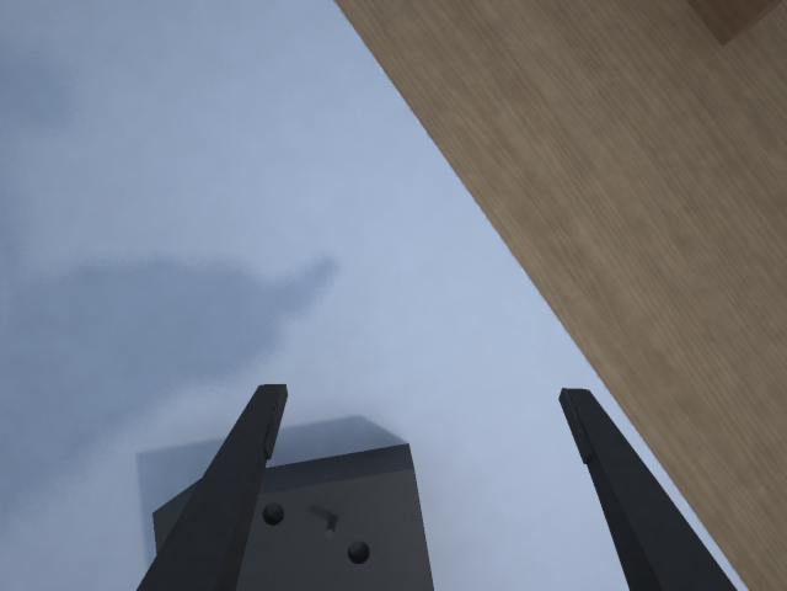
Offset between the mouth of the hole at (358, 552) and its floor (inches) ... 0.3 inches
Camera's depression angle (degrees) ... 84 deg
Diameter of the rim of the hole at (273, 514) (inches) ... 0.5 inches
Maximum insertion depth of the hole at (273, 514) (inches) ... 0.3 inches
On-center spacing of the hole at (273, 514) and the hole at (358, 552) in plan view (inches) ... 2.0 inches
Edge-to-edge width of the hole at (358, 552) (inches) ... 0.5 inches
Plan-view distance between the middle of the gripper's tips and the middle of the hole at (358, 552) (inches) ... 4.0 inches
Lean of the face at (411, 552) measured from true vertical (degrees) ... 90 deg
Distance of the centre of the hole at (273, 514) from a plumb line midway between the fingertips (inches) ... 4.2 inches
